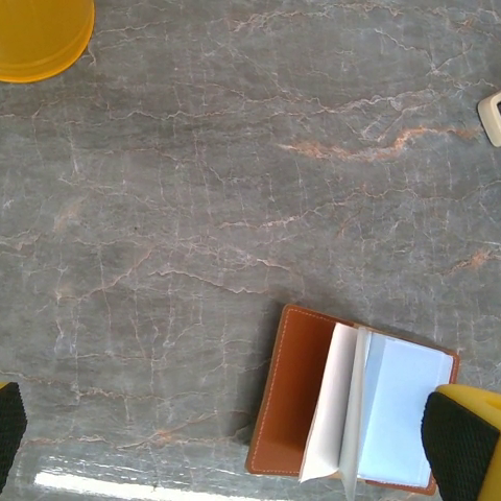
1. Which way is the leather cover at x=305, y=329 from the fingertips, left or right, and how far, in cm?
right 5.2
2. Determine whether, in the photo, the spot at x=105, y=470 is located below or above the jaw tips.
below
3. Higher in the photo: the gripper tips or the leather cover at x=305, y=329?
the leather cover at x=305, y=329
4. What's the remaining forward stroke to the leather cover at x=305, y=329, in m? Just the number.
0.146
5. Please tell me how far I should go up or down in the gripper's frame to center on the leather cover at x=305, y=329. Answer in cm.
down 8.7
